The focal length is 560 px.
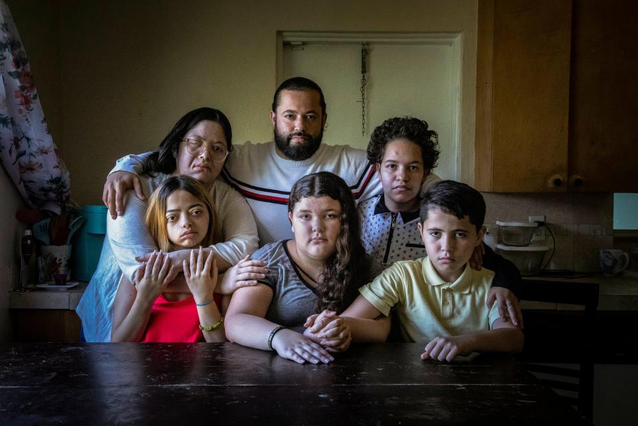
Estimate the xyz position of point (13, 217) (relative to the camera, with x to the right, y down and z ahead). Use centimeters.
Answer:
(-150, 2, 274)

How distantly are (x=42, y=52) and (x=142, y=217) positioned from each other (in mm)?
1739

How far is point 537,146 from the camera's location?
329 centimetres

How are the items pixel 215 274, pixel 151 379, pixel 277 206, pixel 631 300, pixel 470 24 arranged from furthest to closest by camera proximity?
pixel 470 24 > pixel 631 300 > pixel 277 206 > pixel 215 274 > pixel 151 379

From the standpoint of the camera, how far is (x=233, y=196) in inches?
89.4

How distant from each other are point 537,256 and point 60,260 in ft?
8.80

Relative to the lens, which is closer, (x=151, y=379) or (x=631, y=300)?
(x=151, y=379)

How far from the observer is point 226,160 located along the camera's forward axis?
242 cm

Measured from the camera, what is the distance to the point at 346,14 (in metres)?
3.48

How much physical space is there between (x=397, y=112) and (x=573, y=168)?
1126 millimetres

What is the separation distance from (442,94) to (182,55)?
1682 mm

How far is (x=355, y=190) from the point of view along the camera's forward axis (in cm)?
238

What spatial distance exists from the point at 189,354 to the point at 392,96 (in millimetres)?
2554

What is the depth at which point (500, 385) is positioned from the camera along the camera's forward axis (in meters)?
1.31

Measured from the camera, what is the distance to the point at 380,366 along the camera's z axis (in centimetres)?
143

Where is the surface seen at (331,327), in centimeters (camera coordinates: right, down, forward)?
(4, 31, 152)

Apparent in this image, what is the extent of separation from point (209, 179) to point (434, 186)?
88 cm

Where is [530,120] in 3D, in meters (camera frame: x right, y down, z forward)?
(1.24, -0.54, 3.28)

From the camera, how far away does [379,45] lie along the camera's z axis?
3607 millimetres

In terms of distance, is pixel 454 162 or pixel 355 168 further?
pixel 454 162

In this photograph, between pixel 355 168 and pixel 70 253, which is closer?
pixel 355 168

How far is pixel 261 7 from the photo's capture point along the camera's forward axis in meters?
3.47

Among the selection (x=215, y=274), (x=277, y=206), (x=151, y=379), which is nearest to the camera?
(x=151, y=379)
